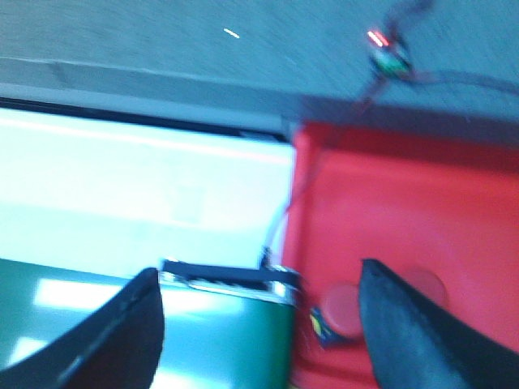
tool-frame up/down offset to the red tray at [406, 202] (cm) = down by 9.0
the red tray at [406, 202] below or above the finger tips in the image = above
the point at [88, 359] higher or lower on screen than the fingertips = lower
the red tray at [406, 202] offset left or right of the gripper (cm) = right by 14.9
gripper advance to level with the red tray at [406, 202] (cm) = 28.3
